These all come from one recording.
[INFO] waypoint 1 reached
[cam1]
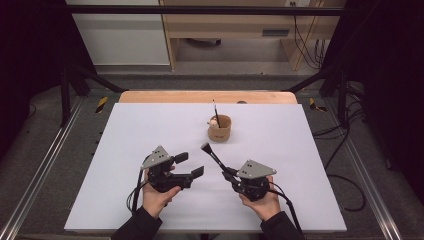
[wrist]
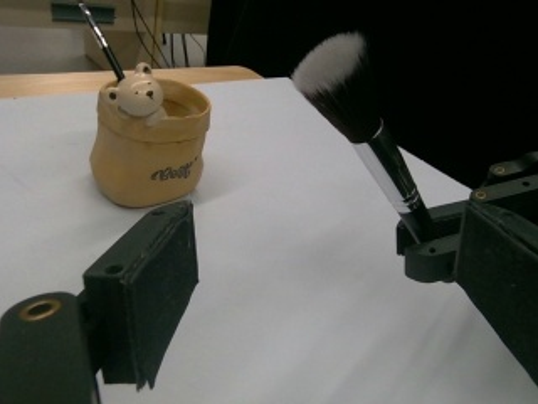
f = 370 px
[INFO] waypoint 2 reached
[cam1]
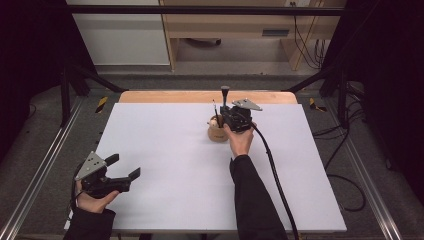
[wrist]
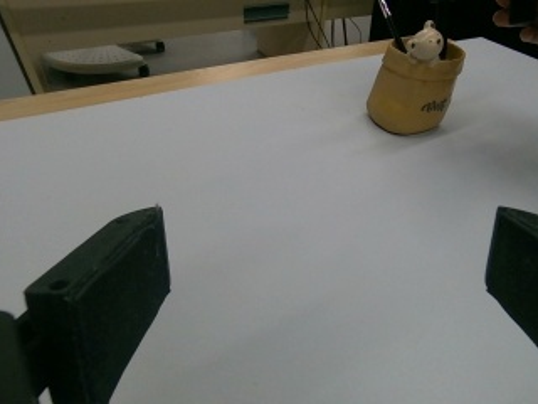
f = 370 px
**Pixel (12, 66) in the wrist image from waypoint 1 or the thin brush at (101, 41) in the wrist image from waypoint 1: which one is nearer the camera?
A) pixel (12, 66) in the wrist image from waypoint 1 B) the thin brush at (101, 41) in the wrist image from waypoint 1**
B

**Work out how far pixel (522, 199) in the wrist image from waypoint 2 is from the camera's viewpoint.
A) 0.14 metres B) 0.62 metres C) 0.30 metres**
C

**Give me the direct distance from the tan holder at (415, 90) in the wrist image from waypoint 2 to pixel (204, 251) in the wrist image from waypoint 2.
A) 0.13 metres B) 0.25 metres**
B

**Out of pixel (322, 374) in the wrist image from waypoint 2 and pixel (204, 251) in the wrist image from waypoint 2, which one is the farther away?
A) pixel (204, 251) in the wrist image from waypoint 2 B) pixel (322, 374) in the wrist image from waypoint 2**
A

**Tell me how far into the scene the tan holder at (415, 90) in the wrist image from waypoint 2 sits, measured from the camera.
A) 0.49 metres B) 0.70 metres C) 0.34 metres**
C

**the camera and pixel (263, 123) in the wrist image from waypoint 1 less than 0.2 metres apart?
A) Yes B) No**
B

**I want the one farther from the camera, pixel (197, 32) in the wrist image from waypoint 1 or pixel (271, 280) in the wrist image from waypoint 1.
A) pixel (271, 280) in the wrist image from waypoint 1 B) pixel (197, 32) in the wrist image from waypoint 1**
B

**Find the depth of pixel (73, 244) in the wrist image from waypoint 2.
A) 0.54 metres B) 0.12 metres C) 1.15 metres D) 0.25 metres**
D

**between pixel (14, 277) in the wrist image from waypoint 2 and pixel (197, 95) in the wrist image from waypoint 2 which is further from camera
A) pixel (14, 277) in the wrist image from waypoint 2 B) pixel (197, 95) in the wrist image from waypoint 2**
B

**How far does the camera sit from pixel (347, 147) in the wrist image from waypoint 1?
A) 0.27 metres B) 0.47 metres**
B

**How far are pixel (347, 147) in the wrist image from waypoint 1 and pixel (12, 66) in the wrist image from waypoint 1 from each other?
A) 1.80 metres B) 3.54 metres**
A

